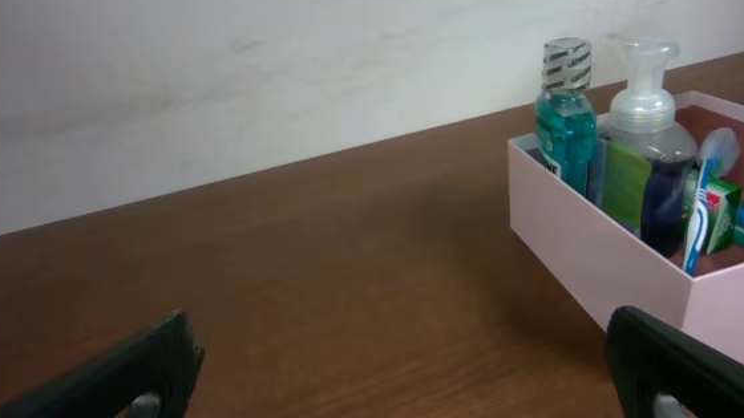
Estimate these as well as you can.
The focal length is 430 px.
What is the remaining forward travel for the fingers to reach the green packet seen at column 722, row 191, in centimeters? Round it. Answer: 21cm along the approach axis.
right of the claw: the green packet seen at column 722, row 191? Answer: Yes
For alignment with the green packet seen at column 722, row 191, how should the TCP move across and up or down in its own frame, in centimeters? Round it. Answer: Shift 23cm right and 8cm down.
